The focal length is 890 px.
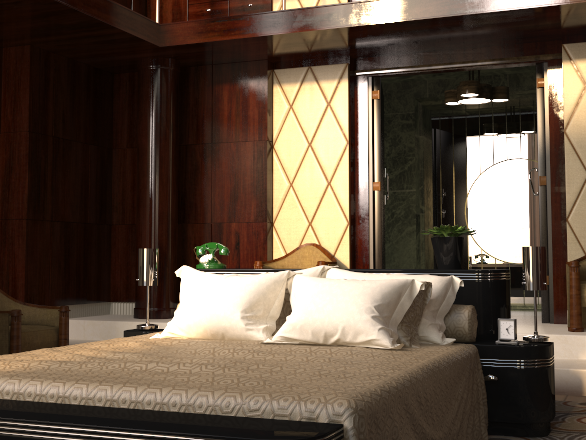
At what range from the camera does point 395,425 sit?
2.33 m

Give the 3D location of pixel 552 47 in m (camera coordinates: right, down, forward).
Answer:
(1.78, -1.18, 6.07)

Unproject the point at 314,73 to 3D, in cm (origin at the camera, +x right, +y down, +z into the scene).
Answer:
(16, -109, 656)

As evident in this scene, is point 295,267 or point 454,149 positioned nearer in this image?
point 295,267

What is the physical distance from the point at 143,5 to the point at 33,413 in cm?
549

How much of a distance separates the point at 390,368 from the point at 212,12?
488 centimetres

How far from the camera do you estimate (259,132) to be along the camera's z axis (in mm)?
6604

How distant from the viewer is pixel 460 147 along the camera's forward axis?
8.07 metres

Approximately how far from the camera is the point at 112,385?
233 centimetres

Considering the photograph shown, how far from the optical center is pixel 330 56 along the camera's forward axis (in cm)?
651

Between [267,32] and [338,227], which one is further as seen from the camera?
[338,227]

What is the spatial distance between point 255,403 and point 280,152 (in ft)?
15.0

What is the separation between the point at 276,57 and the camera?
6.54 m

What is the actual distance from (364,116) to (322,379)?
4.32 metres

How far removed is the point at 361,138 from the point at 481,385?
3293 mm

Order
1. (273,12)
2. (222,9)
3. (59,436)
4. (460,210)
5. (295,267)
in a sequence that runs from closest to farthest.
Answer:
1. (59,436)
2. (273,12)
3. (295,267)
4. (222,9)
5. (460,210)

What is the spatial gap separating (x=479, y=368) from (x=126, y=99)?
4370 mm

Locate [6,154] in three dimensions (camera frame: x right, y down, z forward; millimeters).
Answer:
(-2000, -457, 6144)

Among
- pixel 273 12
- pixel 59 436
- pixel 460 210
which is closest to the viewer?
pixel 59 436

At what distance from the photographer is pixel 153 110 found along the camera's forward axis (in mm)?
6514

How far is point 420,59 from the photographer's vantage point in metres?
6.40

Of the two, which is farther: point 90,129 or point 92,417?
point 90,129

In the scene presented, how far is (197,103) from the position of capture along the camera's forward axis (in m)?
6.80
